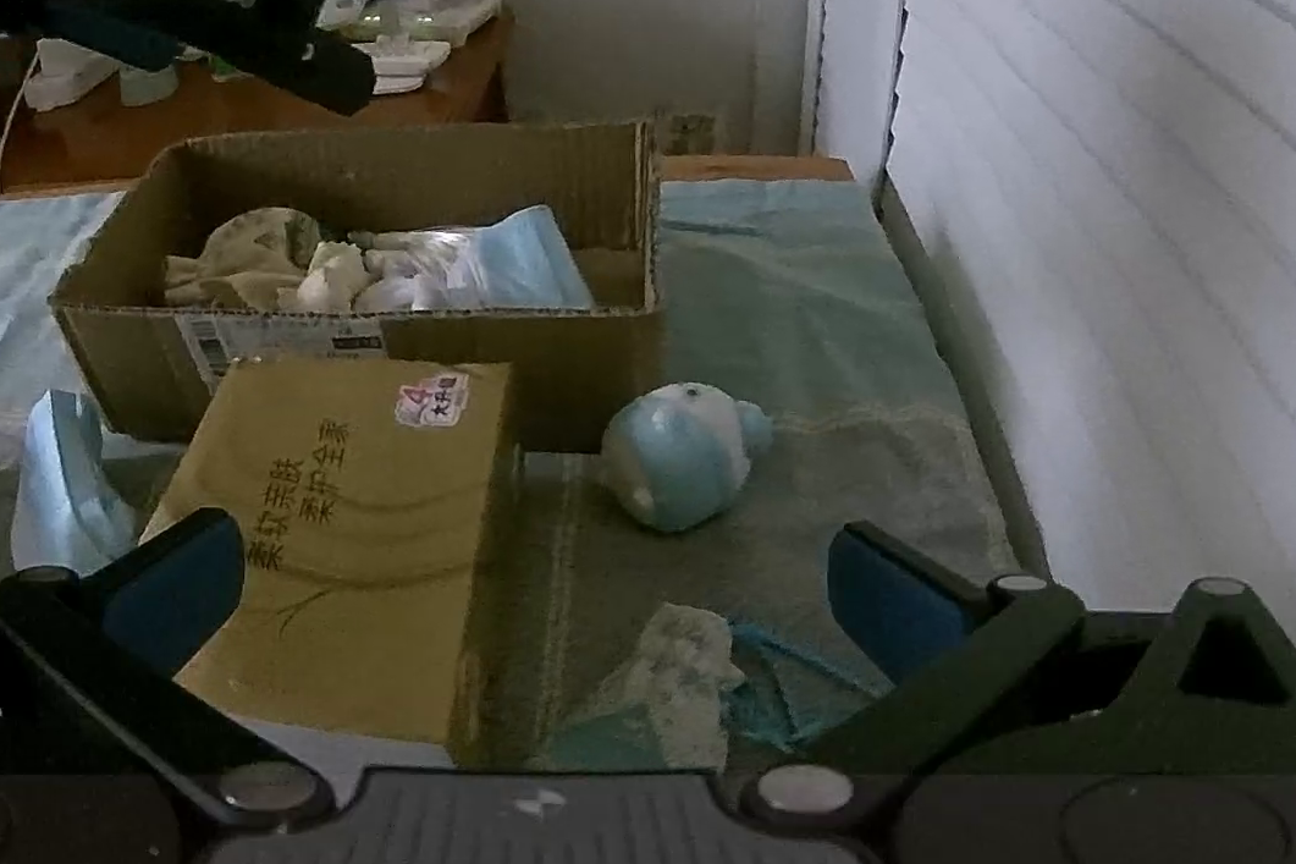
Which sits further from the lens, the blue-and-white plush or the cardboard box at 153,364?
cardboard box
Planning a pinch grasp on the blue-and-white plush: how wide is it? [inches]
1.8
